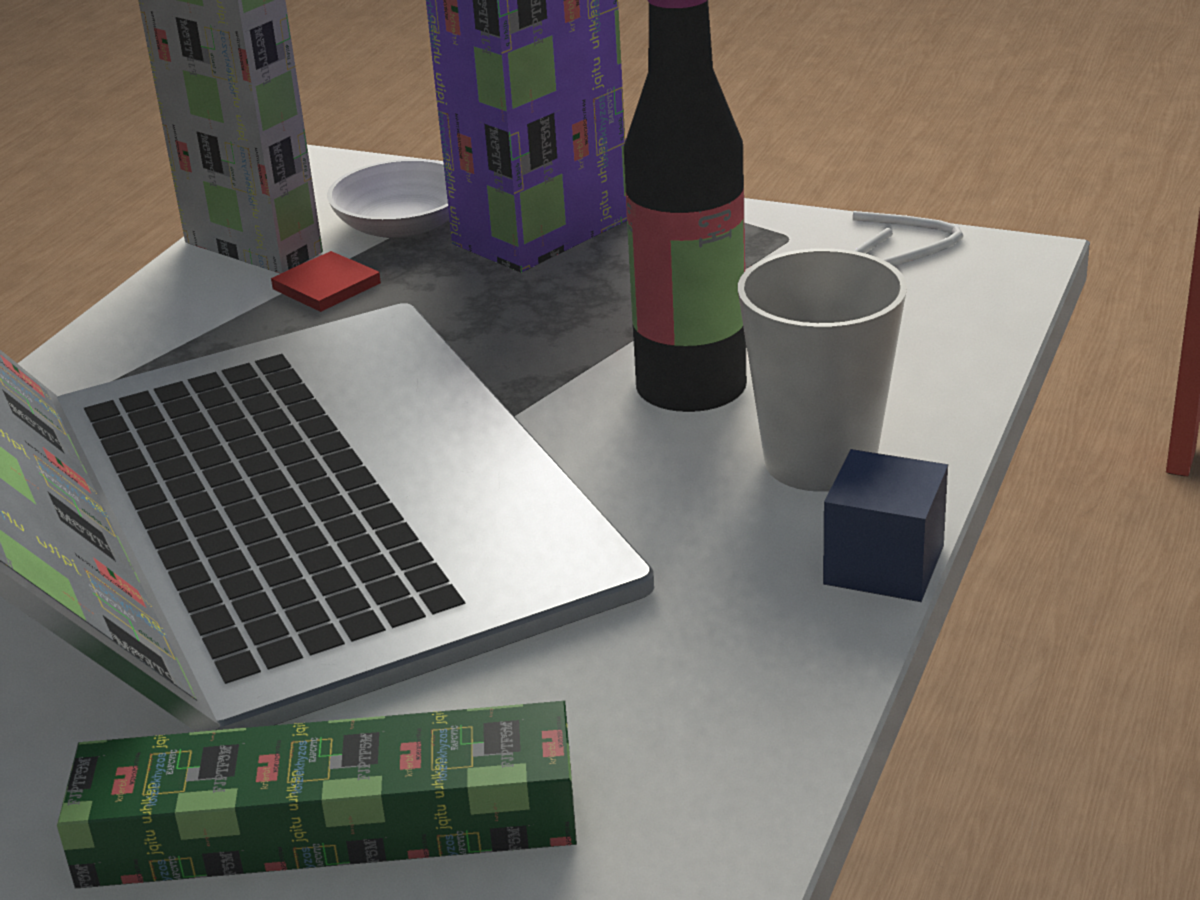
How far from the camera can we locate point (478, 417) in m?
0.96

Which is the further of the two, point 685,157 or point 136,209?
point 136,209

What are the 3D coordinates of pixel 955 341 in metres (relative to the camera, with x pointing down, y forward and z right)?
(-0.060, 1.027, 0.196)

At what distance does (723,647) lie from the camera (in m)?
0.81

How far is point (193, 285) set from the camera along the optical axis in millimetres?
1137

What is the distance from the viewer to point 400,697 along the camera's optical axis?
2.609 ft

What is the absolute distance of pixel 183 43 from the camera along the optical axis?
109.5cm

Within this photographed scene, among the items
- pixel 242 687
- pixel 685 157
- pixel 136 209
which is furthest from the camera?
pixel 136 209

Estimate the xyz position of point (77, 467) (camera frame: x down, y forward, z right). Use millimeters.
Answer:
(9, 915, -257)

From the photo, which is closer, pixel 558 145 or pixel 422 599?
pixel 422 599

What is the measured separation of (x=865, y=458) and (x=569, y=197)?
35.2 cm

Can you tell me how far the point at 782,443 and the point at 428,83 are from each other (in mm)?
3168

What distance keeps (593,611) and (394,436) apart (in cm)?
17.6

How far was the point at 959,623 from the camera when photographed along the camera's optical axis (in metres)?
2.30

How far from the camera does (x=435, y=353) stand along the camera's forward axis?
1022 mm

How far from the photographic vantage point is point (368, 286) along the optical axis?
111.7 centimetres

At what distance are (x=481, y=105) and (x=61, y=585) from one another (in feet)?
1.49

